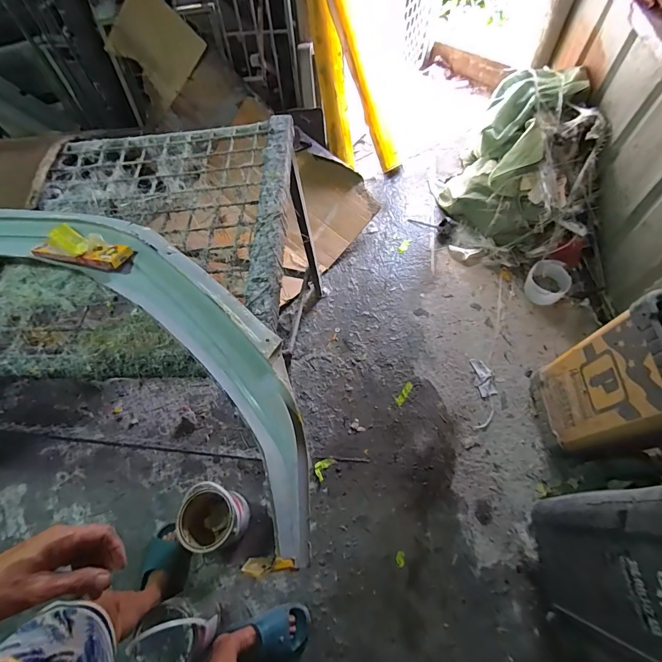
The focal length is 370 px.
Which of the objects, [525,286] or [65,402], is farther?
[525,286]

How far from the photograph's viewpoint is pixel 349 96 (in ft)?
6.283

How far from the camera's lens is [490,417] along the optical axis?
51.50 inches

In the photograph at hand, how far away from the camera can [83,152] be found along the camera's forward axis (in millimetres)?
893

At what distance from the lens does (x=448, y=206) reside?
1666 mm

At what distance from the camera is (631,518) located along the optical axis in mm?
719

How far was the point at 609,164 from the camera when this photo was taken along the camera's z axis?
140.9 cm

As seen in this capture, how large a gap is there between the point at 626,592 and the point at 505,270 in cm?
115.2

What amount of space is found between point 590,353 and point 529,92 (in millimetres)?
1124

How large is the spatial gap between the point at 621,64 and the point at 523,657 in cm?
193.8

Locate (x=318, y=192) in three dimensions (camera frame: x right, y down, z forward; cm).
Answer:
(-5.6, -62.7, 166.4)

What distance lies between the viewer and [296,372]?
4.624 ft

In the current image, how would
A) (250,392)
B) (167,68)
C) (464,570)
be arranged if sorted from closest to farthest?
(250,392) < (464,570) < (167,68)

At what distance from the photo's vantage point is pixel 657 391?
0.822 meters

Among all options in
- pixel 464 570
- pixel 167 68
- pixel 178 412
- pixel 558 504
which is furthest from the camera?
pixel 167 68

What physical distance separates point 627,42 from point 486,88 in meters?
0.824

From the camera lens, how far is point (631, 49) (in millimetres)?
1242

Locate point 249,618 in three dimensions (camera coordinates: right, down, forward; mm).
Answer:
(-242, 853, 1086)

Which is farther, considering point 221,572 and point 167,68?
point 167,68

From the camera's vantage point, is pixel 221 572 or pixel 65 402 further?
pixel 65 402

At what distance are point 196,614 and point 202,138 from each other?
118.5 centimetres

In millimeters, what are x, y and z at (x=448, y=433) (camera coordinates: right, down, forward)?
(413, 359, 1288)

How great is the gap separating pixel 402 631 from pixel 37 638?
3.019ft
